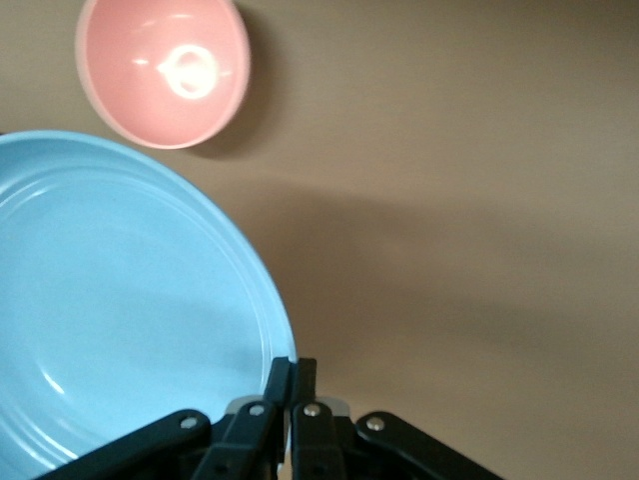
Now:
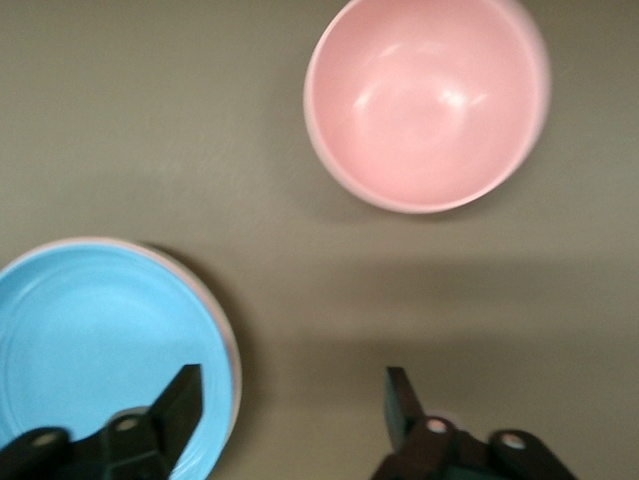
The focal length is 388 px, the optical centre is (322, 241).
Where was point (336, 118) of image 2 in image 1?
[110, 70]
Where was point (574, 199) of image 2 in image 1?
[298, 162]
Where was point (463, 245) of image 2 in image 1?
[216, 181]
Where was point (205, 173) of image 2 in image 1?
[36, 91]
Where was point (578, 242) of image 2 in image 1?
[296, 194]
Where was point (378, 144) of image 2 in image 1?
[151, 94]
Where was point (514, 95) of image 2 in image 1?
[235, 76]
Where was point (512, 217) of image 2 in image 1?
[252, 167]
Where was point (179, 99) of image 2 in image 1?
[15, 25]
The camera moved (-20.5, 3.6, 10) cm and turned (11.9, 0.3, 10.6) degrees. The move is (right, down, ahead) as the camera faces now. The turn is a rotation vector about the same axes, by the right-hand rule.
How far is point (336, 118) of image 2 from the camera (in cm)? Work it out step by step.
Match in image 1: (110, 70)
Lens distortion: small
With the camera's turn undone = (110, 70) rotated by (-11.9, -0.3, -10.6) degrees = (100, 197)
Disparity in x = 100 - 336 = -236 px
Pixels from centre = 100 - 322 = -222 px
Depth = (focal length · move right - pixels from centre · move ahead) / disparity = (388 · (-20.5) - (-222) · 10) / (-236) = (-7954 - (-2220)) / (-236) = -5734 / (-236) = 24.3 cm
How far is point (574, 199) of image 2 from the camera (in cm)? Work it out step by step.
Match in image 1: (298, 162)
Lens distortion: small
With the camera's turn undone = (298, 162) rotated by (-11.9, -0.3, -10.6) degrees = (290, 249)
Disparity in x = 290 - 574 = -284 px
Pixels from centre = 290 - 322 = -32 px
Depth = (focal length · move right - pixels from centre · move ahead) / disparity = (388 · (-20.5) - (-32) · 10) / (-284) = (-7954 - (-320)) / (-284) = -7634 / (-284) = 26.9 cm
